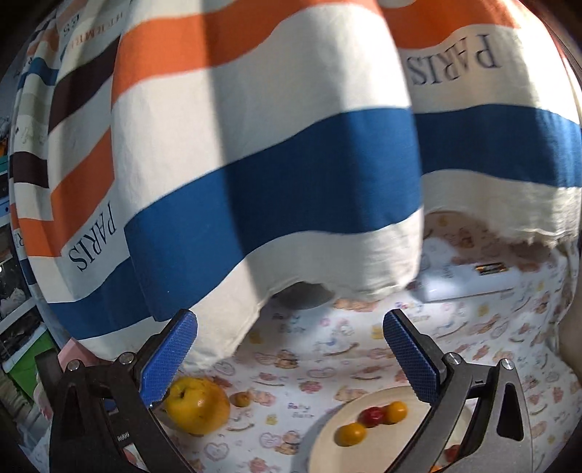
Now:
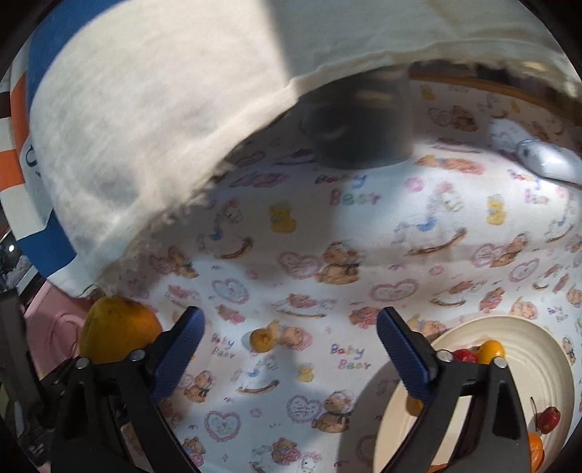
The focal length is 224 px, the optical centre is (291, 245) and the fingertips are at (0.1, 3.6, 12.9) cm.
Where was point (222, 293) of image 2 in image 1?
[218, 369]
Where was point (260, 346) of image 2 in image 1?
[242, 402]
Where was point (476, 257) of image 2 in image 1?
[372, 354]
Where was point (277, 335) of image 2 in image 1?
[253, 396]
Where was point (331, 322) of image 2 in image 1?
[287, 389]
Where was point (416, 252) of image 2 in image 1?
[328, 354]
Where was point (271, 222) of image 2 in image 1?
[249, 338]
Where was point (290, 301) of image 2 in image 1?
[260, 376]
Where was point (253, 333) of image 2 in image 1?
[237, 394]
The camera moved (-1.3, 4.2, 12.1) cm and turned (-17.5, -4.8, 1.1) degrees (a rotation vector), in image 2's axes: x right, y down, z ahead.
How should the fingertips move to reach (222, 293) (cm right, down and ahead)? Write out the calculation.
Match in image 1: (218, 369)
Lens distortion: too large to triangulate
Depth ≈ 18.8 cm
Right of the camera ≈ -6.1 cm
Down from the camera ≈ 4.2 cm
Offset = (right, down, depth) - fingertips = (-6.1, 4.2, 18.8) - (0.1, 3.6, 12.9) = (-6.2, 0.6, 5.9) cm
Would the fingertips close on that exact spot? no
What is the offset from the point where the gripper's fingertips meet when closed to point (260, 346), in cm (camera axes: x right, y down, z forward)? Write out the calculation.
Match in image 1: (242, 402)
Lens distortion: too large to triangulate
Depth ≈ 19.4 cm
Right of the camera ≈ -2.9 cm
Down from the camera ≈ 9.5 cm
Offset = (right, down, depth) - fingertips = (-2.9, 9.5, 19.4) - (0.1, 3.6, 12.9) = (-3.0, 5.9, 6.5) cm
Would the fingertips close on that exact spot? no
